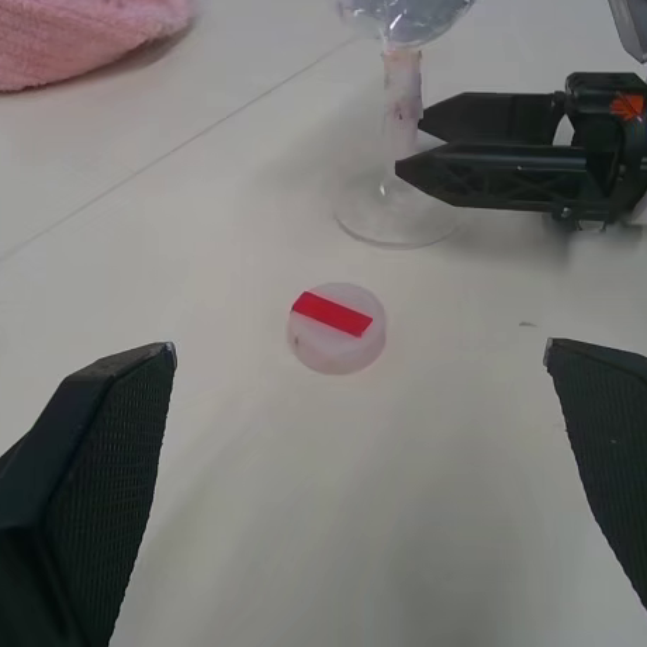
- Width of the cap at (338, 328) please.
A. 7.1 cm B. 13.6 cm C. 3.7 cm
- C. 3.7 cm
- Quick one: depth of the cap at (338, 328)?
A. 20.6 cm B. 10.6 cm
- A. 20.6 cm
